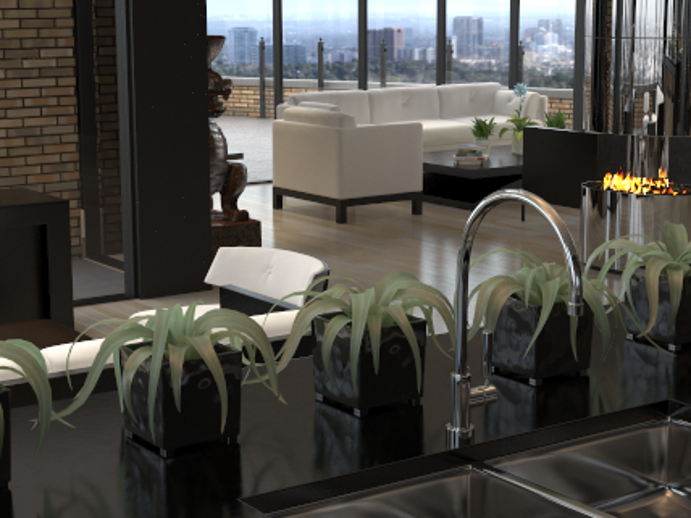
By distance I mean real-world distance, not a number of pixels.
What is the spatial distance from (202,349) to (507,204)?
10066mm

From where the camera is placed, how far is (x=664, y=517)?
248 cm

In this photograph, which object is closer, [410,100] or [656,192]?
[656,192]

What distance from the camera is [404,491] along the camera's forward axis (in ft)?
7.25

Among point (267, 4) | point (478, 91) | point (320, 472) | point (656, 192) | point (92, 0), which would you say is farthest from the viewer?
point (478, 91)

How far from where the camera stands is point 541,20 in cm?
1529

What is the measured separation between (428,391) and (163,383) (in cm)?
58

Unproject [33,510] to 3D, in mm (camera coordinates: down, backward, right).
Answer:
(353, -1988, -438)

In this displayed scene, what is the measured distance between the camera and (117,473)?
2.14m

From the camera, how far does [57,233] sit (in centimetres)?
728

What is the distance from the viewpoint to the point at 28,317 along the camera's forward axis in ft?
24.1

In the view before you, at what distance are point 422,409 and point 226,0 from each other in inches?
432

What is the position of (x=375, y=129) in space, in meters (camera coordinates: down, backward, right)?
(-1.01, -11.16, 0.23)

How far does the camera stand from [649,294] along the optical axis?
2.81 meters

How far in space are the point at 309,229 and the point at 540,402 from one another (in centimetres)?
837

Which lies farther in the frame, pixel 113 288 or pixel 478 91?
pixel 478 91

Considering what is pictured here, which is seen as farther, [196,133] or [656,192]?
[656,192]

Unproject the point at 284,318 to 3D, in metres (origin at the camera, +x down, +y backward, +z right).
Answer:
(0.18, -4.40, -0.19)

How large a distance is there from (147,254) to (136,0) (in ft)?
4.82

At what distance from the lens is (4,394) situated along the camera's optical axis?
205 cm

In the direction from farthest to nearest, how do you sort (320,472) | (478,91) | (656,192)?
(478,91), (656,192), (320,472)

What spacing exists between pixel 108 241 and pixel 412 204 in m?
3.78

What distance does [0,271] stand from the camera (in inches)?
284
